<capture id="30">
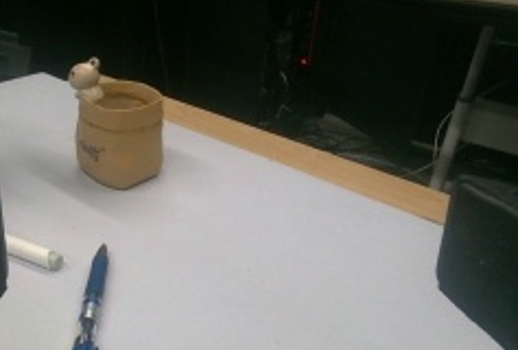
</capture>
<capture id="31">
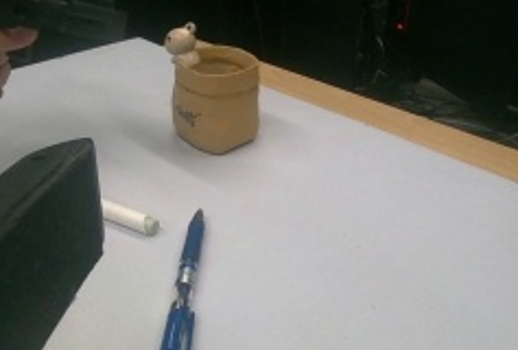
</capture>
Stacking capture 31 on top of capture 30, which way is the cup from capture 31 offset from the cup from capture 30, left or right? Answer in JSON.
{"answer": "right"}
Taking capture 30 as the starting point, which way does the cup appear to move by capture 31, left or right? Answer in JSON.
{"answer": "right"}
